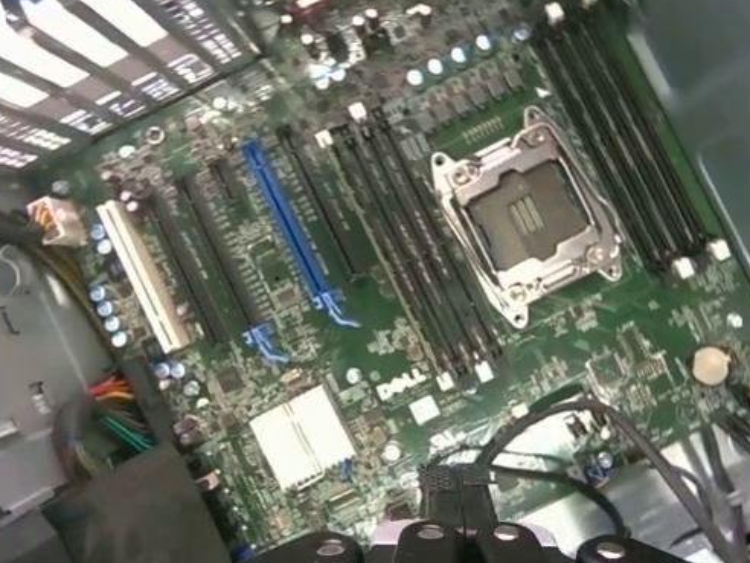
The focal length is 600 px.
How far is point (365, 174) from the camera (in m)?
0.320
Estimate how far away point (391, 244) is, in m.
0.324
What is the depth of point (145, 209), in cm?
32.3
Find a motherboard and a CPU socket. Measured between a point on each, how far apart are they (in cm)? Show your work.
Motherboard: pixel (429, 226), depth ≈ 32.0 cm
CPU socket: pixel (529, 218), depth ≈ 32.1 cm
Gap in the image plane ≈ 5.4 cm
Depth gap = 32.1 - 32.0 = 0.1 cm
Distance = sqrt(gap in the image plane^2 + depth gap^2) = sqrt(5.4^2 + 0.1^2) = 5.4 cm
